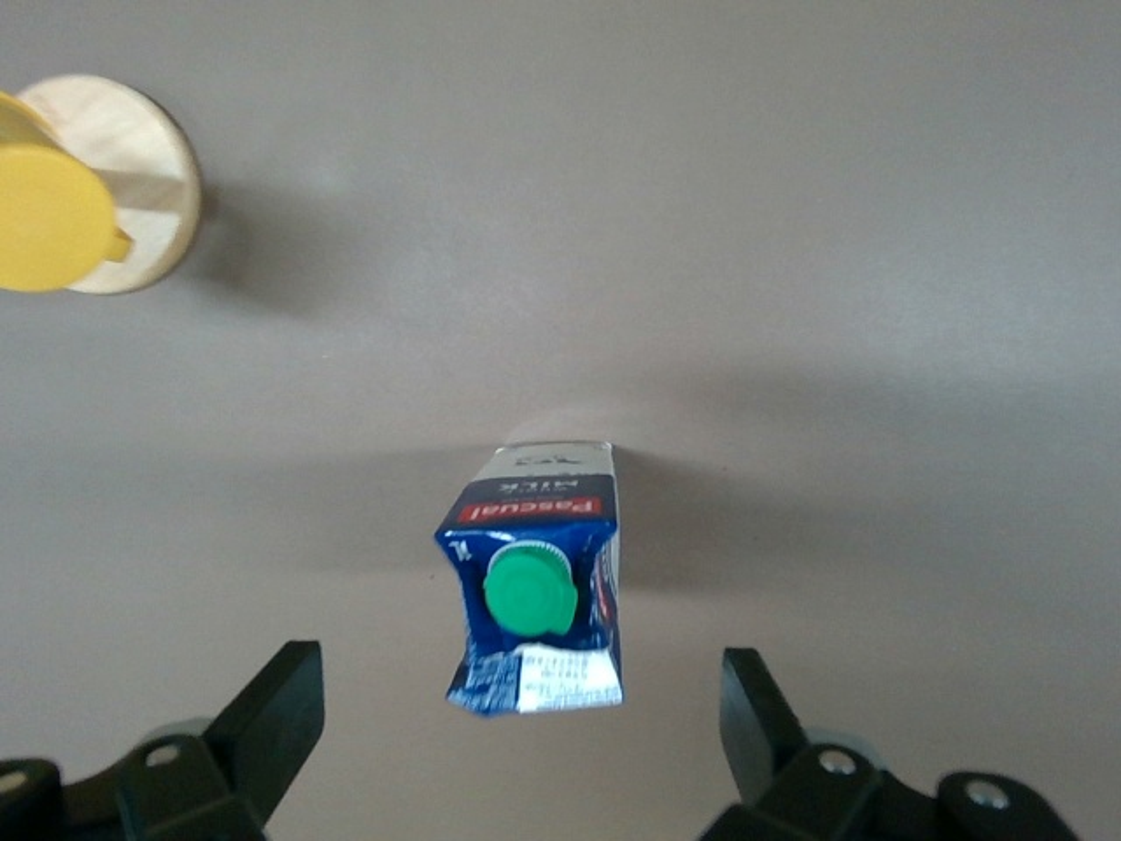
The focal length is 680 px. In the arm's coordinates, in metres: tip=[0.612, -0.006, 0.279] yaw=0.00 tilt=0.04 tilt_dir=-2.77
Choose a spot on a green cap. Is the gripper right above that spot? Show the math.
Green cap: pixel (531, 591)
Going straight down, the gripper lands at: (545, 577)
Gap right in the picture ≈ -0.005 m
Gap up in the picture ≈ -0.005 m
Picture right, in the arm's axes = (cos(yaw), sin(yaw)) = (cos(0.00), sin(0.00)) = (1.000, 0.000)
Picture up, in the arm's axes = (-sin(yaw), cos(yaw)) = (0.000, 1.000)
Move = gap right × picture right + gap up × picture up = -0.005 × (1.000, 0.000) + (-0.005) × (0.000, 1.000) = (-0.005, -0.005) m
Goal = tip + move = (0.612, -0.006) + (-0.005, -0.005) = (0.607, -0.011) m
Length of the move = √((-0.005)² + (-0.005)²) = 0.007 m
Lined up (within 0.02 m)? 0.007 < 0.02, so yes
